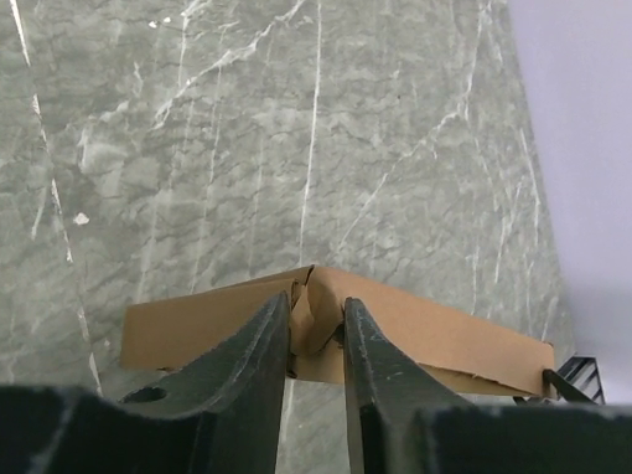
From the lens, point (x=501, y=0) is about 25.0 inches away.
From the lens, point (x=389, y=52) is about 17.2 inches away.
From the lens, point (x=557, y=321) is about 24.1 inches away.
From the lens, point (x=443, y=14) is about 20.4 inches away.
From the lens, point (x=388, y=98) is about 16.8 inches away.
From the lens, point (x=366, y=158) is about 15.5 inches away.
